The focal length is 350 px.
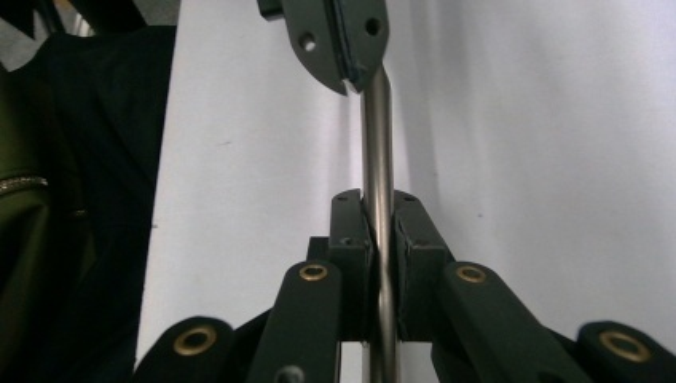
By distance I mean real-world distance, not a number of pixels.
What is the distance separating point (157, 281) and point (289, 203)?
0.193 ft

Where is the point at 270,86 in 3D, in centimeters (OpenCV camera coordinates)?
(-3.0, -4.6, 15.3)

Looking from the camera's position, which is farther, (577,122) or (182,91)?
(182,91)

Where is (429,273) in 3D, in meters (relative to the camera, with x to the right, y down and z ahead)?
(0.019, 0.017, 0.073)

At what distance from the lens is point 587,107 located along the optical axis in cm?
12.9

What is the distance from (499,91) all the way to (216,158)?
4.67 inches

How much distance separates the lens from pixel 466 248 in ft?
0.395

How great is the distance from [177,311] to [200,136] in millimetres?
72

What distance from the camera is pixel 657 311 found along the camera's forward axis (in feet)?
0.349

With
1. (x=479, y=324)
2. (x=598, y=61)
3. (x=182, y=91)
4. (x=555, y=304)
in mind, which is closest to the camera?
(x=479, y=324)

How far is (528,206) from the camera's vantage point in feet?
0.399

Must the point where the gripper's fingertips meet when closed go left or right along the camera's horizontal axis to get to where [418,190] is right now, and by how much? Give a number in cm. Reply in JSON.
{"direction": "right", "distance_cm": 2.1}

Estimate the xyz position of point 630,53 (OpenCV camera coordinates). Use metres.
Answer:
(0.114, -0.054, 0.134)

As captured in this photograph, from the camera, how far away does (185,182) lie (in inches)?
5.68

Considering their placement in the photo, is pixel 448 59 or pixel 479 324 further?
pixel 448 59

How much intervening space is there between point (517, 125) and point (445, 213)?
4.5 cm

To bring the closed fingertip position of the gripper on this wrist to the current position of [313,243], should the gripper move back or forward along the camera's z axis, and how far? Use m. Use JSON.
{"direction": "back", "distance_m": 0.022}

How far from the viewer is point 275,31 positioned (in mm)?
163

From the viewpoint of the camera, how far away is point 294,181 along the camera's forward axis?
0.138 m

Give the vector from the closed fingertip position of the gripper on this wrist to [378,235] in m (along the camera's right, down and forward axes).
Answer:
(0.001, 0.004, -0.026)

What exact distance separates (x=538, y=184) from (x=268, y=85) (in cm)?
11.5

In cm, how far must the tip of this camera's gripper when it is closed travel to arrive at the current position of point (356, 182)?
1.1

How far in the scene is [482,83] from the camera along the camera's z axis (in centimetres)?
13.9

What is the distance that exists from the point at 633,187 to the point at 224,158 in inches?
6.00

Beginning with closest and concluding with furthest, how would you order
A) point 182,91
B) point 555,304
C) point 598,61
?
1. point 555,304
2. point 598,61
3. point 182,91

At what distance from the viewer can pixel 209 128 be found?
5.94 inches
